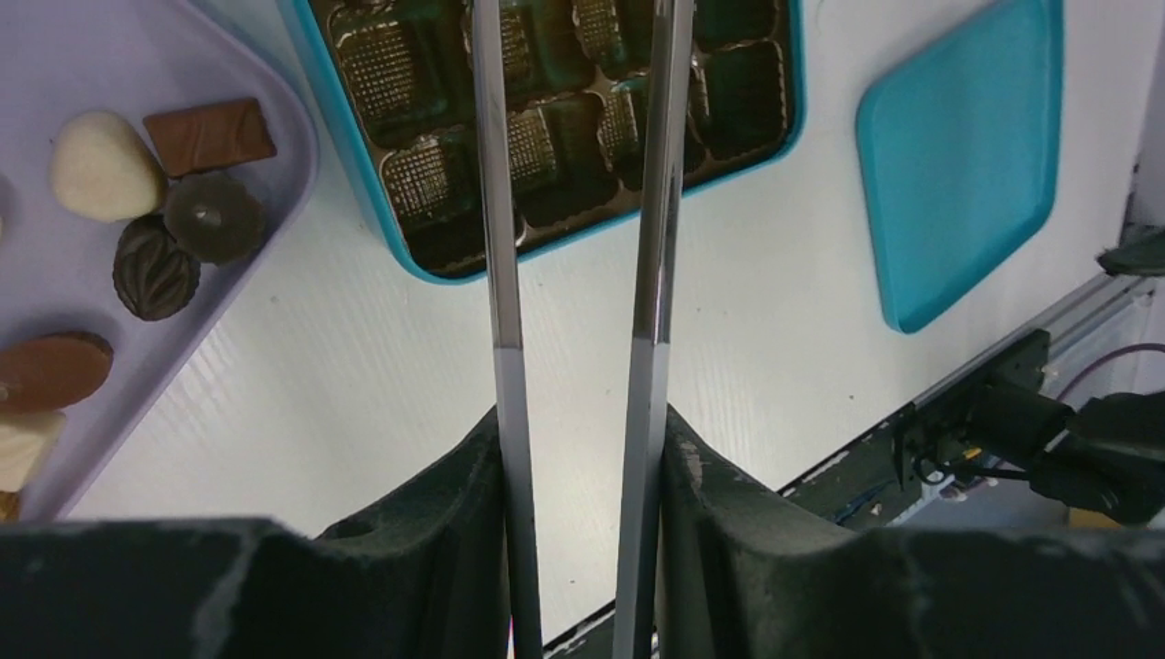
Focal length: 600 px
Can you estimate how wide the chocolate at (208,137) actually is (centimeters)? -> 1.9 centimeters
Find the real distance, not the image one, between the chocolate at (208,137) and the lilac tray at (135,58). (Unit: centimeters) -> 3.2 centimeters
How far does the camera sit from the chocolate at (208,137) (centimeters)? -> 19.1 centimeters
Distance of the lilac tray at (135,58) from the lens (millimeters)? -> 187 millimeters
